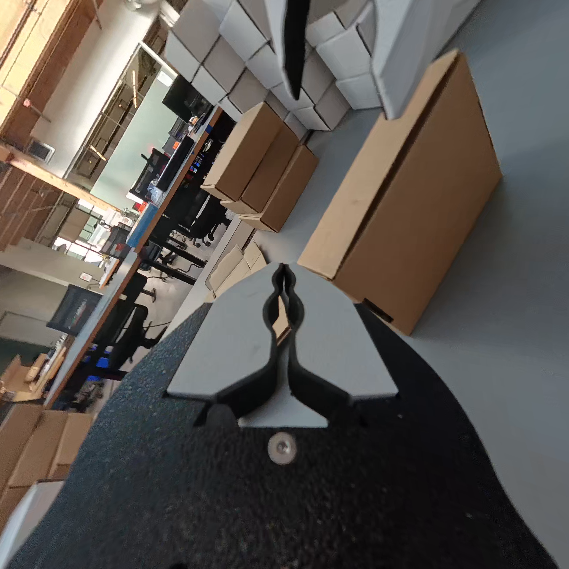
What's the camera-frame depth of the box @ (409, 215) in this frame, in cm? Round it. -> 15
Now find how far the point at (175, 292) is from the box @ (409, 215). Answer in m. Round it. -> 3.54
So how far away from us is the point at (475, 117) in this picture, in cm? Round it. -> 15
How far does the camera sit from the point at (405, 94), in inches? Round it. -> 4
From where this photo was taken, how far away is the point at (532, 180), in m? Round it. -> 0.18
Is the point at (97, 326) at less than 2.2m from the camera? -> yes
